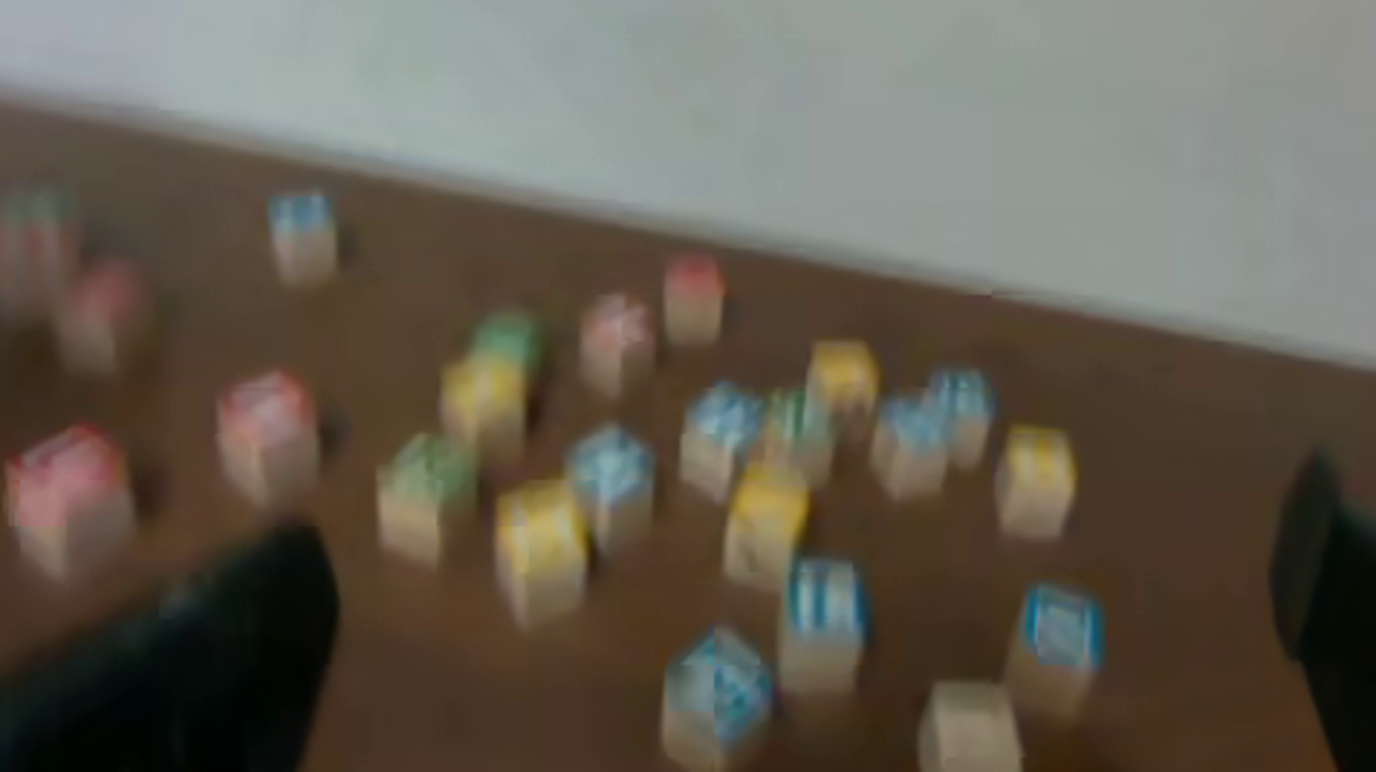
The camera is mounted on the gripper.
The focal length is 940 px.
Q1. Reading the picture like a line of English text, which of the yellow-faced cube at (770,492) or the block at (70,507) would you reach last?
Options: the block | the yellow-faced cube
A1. the yellow-faced cube

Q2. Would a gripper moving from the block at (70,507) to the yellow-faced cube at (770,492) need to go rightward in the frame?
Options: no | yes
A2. yes

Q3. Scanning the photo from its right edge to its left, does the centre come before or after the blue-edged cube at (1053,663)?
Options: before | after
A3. after

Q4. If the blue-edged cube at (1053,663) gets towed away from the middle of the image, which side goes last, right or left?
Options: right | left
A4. left

